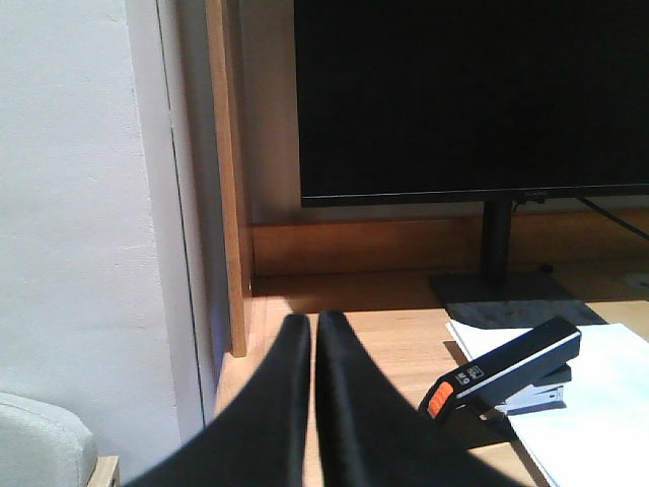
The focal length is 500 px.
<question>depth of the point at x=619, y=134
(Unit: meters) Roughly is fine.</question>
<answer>0.56</answer>
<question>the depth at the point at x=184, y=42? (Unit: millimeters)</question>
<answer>621</answer>
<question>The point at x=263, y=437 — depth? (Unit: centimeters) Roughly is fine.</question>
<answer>7</answer>
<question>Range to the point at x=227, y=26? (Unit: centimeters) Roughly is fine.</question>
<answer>49</answer>
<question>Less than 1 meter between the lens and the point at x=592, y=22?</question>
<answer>Yes</answer>
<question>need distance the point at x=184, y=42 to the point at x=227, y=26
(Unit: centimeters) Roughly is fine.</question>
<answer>15</answer>
